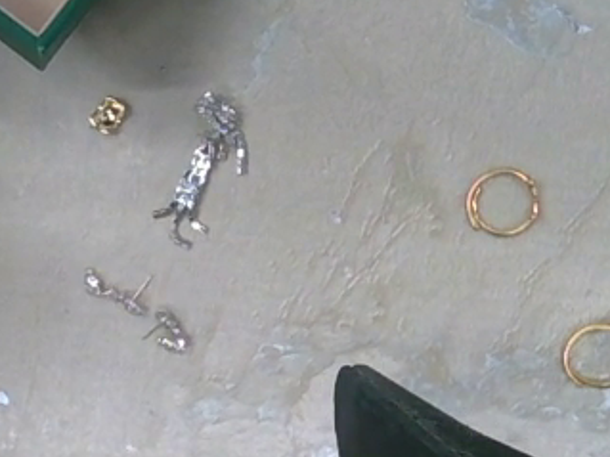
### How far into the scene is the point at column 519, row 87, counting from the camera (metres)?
About 0.288 m.

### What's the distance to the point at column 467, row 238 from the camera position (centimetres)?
About 29.1 cm.

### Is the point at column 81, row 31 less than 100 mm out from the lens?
Nope.

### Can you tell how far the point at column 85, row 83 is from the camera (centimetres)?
About 29.8 cm.

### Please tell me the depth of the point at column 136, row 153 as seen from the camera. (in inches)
About 11.7 in.

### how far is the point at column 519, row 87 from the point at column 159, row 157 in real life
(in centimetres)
About 12.0 cm.

